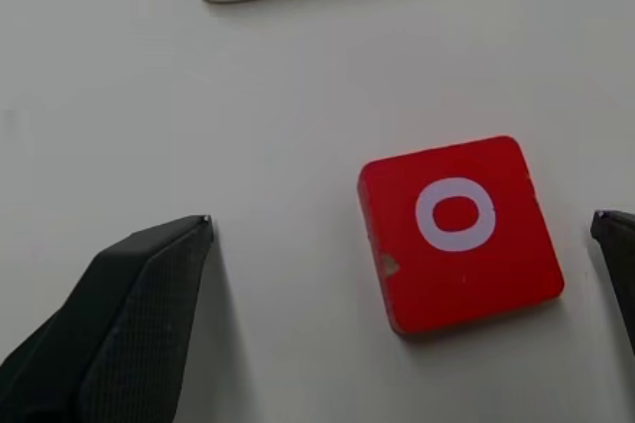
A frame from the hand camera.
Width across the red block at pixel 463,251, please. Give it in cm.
3.0cm
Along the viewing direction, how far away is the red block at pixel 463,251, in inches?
3.7in from the camera.
